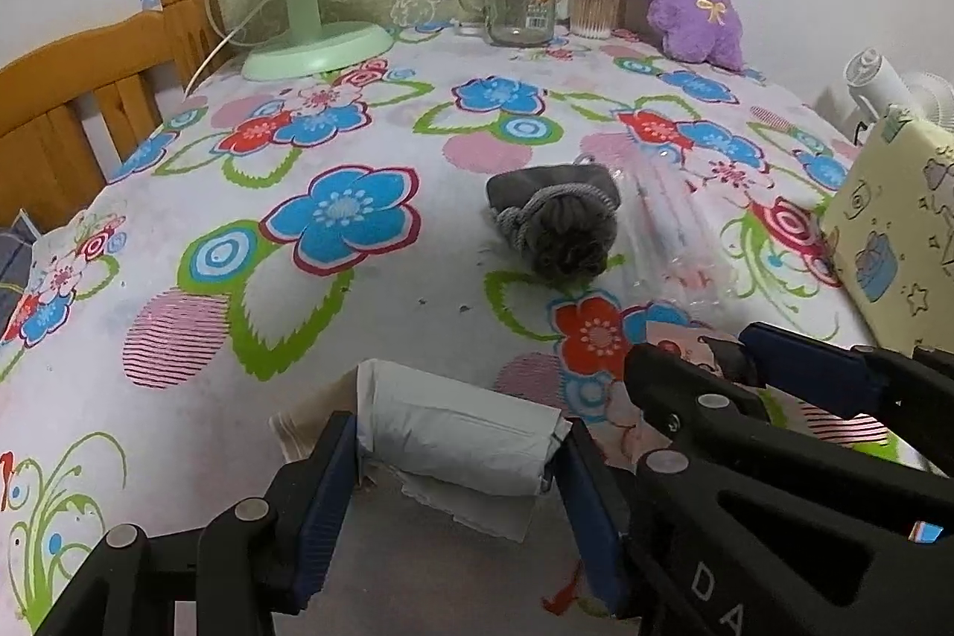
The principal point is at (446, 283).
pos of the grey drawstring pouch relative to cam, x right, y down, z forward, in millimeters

(37, -34, 164)

